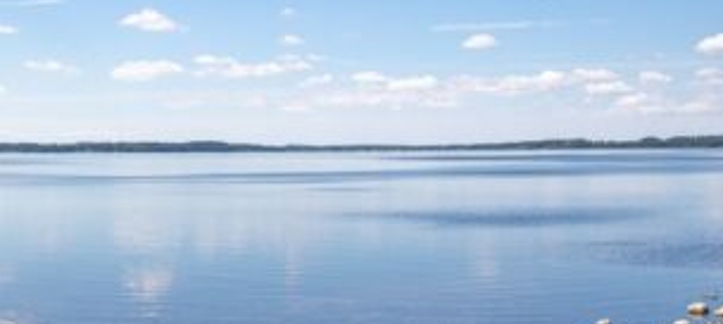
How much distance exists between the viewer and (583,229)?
64666mm

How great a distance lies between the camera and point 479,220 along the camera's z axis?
72252 millimetres

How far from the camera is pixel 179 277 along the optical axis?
41031 millimetres

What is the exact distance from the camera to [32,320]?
1241 inches

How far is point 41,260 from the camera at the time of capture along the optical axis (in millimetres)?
46542

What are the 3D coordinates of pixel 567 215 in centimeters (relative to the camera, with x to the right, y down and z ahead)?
(1275, 331, 7743)

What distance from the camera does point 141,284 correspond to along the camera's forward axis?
39.1 m

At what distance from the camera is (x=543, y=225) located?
67.7m

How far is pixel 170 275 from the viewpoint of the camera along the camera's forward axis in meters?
41.7

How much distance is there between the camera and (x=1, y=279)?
40083 mm

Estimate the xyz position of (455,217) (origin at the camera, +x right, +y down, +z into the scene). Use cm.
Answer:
(567, 338, 7520)
